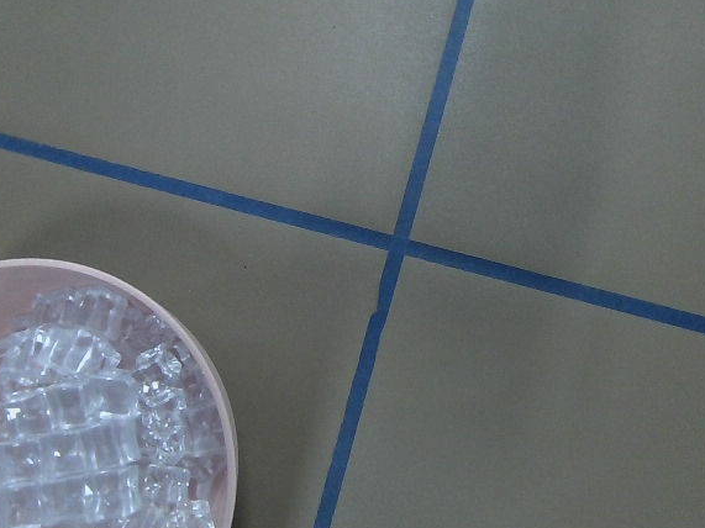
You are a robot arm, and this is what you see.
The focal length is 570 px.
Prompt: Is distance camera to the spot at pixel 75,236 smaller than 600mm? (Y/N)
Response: Y

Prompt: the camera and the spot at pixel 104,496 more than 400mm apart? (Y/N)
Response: N

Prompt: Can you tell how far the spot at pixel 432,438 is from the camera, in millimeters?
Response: Roughly 348mm from the viewpoint.

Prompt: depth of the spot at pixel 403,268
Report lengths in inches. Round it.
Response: The depth is 14in.

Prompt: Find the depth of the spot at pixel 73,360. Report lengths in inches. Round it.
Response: 12in from the camera.

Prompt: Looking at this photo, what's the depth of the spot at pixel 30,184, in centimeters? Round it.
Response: Estimated at 37cm.

